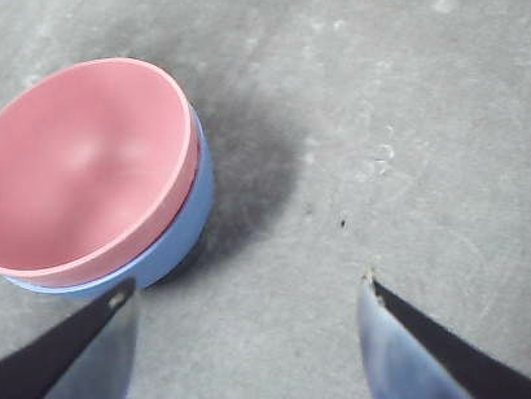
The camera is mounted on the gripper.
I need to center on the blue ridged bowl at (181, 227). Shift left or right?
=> left
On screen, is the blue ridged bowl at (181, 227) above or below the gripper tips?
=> above
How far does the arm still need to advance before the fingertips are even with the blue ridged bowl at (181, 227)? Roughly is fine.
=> about 17 centimetres
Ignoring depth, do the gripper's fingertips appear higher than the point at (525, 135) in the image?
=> no
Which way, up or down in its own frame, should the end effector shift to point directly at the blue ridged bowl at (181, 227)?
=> down
